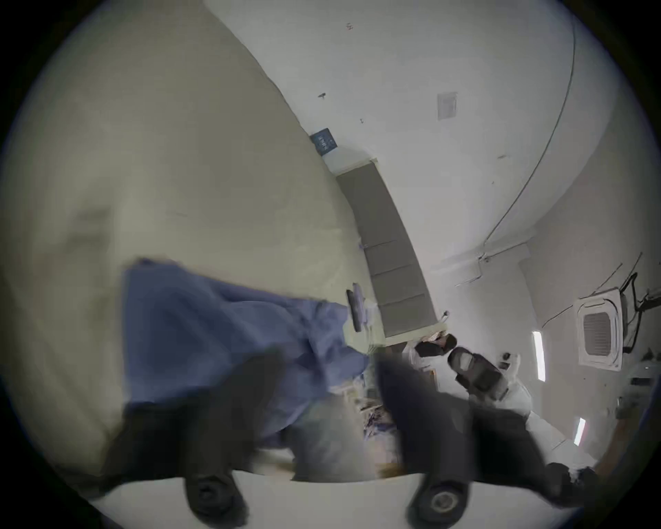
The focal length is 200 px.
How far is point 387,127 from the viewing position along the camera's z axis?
106.6 centimetres

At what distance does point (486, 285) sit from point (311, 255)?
5506mm

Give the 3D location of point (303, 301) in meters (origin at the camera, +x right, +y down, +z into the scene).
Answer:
(-0.046, 0.061, 0.326)

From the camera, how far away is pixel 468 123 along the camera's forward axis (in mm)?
996

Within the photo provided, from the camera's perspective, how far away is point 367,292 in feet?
2.954

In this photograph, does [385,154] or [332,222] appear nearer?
[332,222]

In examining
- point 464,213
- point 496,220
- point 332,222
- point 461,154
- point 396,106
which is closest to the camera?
point 332,222

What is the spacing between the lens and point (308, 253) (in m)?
0.439

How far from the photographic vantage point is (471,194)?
190.0cm

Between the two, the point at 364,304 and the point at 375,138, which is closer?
the point at 364,304

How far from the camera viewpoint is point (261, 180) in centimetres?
31.9

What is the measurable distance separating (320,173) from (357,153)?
59.0cm

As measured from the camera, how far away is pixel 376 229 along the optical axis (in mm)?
1092

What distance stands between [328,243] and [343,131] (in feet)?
3.009

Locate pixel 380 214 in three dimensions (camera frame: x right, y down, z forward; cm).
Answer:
(29.7, -30.5, 111.8)

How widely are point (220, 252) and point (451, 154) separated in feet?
6.258

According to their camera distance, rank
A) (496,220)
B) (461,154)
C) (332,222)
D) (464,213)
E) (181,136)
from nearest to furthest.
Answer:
1. (181,136)
2. (332,222)
3. (461,154)
4. (464,213)
5. (496,220)

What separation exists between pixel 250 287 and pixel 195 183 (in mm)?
140

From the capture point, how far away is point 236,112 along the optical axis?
27.5 cm

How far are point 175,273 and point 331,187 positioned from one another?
99.0 centimetres

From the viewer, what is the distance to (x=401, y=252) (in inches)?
39.83

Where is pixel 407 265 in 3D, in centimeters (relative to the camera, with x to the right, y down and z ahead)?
(40.4, 0.0, 98.2)
